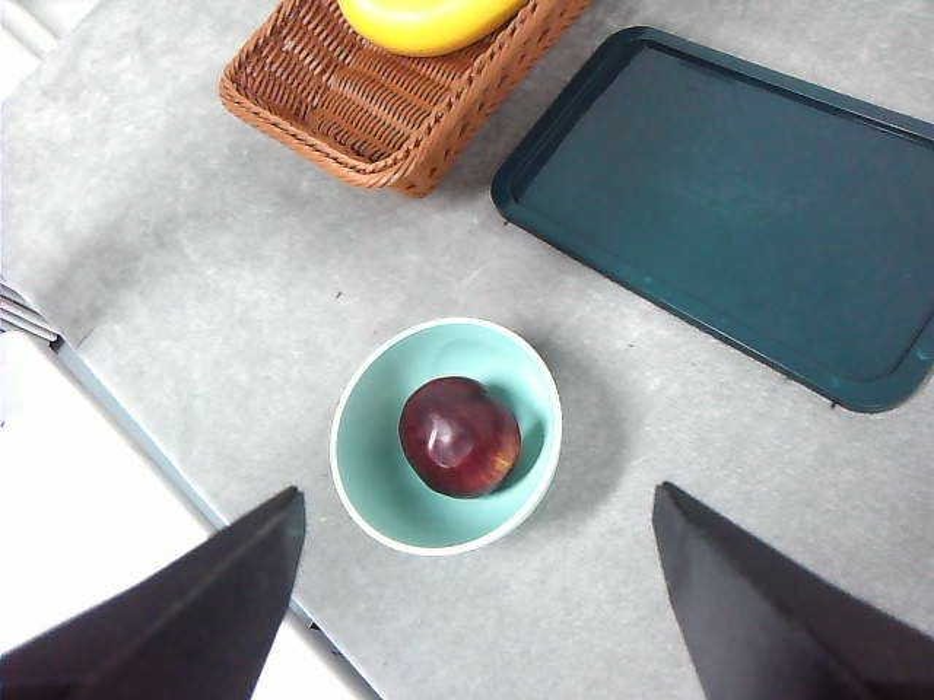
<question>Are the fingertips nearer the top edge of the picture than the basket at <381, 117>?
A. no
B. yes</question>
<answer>A</answer>
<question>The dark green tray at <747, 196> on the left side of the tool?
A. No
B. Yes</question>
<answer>A</answer>
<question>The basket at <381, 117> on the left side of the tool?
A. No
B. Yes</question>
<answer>B</answer>
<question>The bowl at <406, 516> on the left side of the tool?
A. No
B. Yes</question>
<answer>B</answer>
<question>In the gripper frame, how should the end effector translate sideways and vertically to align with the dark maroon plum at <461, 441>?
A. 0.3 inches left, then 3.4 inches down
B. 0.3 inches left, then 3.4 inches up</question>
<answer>A</answer>
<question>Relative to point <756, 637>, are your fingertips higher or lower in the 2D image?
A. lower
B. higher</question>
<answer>B</answer>
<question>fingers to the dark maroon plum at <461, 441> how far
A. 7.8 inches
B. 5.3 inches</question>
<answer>A</answer>
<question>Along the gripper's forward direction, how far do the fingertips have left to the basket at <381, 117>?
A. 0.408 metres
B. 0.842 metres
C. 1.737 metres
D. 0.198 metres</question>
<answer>A</answer>
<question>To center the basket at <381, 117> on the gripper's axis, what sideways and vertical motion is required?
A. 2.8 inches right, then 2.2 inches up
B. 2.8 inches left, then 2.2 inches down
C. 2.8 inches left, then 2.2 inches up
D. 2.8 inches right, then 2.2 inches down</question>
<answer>C</answer>
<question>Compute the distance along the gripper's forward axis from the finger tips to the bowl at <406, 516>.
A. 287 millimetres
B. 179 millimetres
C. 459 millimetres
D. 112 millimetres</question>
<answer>B</answer>
